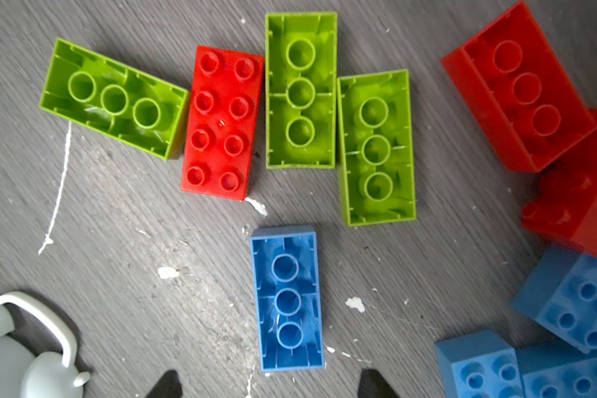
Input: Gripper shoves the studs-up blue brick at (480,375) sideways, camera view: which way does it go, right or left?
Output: Right
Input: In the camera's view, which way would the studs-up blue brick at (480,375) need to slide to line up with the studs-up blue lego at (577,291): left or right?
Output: Right
